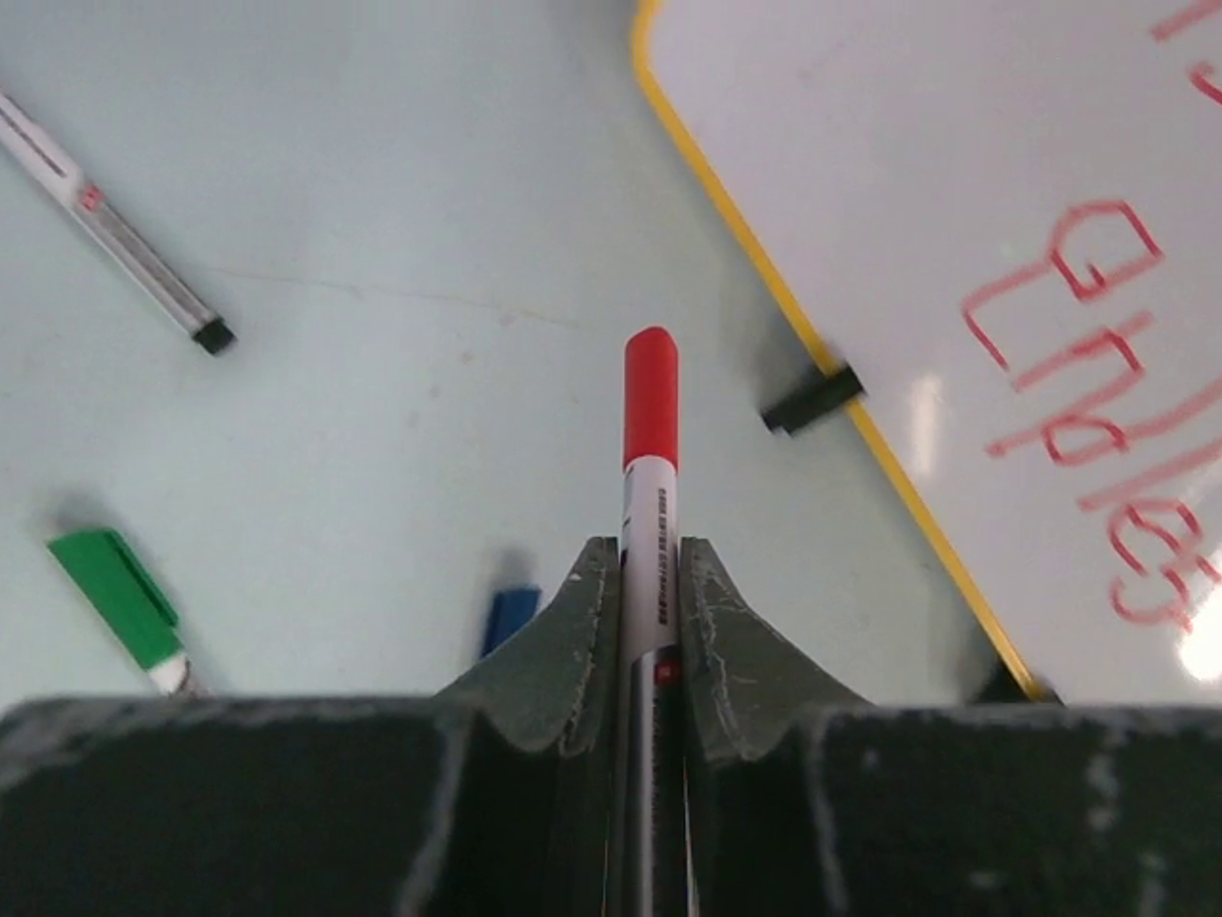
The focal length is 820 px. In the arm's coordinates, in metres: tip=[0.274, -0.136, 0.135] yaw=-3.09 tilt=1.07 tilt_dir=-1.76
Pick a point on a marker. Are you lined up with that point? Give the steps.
Marker: at (20, 128)
Going straight down, the gripper lands at: (498, 572)
Offset right in the image ≈ -0.136 m
Offset up in the image ≈ 0.117 m
Image right, in the arm's axes = (cos(yaw), sin(yaw)) = (cos(-3.09), sin(-3.09)) = (-0.999, -0.052)
Image up, in the arm's axes = (-sin(yaw), cos(yaw)) = (0.052, -0.999)
Move = offset right × image right + offset up × image up = -0.136 × (-0.999, -0.052) + 0.117 × (0.052, -0.999) = (0.142, -0.110) m
Goal = tip + move = (0.274, -0.136) + (0.142, -0.110) = (0.416, -0.246) m
Length of the move = √(0.142² + (-0.110)²) = 0.180 m
Lined up (within 0.02 m)? 0.180 ≥ 0.02, so no
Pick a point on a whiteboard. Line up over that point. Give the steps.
Whiteboard: at (1100, 209)
Going straight down, the gripper lands at: (498, 572)
Offset right in the image ≈ 0.163 m
Offset up in the image ≈ 0.112 m
Image right, in the arm's axes = (cos(yaw), sin(yaw)) = (cos(-3.09), sin(-3.09)) = (-0.999, -0.052)
Image up, in the arm's axes = (-sin(yaw), cos(yaw)) = (0.052, -0.999)
Move = offset right × image right + offset up × image up = 0.163 × (-0.999, -0.052) + 0.112 × (0.052, -0.999) = (-0.157, -0.120) m
Goal = tip + move = (0.274, -0.136) + (-0.157, -0.120) = (0.117, -0.256) m
Length of the move = √((-0.157)² + (-0.120)²) = 0.198 m
Lined up before moving (within 0.02 m)? 0.198 ≥ 0.02, so no
